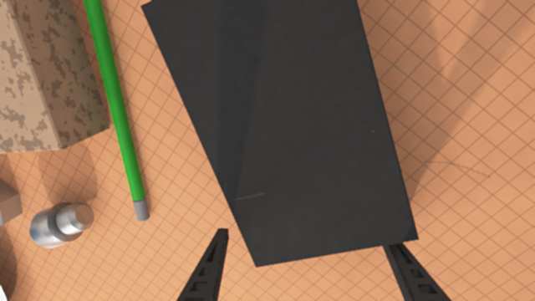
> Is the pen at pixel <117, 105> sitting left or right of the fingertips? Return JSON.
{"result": "left"}
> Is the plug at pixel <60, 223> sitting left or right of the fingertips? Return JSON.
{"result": "left"}
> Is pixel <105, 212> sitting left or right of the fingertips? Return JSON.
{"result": "left"}
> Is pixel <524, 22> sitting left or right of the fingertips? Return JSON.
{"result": "right"}
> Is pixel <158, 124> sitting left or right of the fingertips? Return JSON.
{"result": "left"}
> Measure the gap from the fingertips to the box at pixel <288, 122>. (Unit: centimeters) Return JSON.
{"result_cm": 6.0}
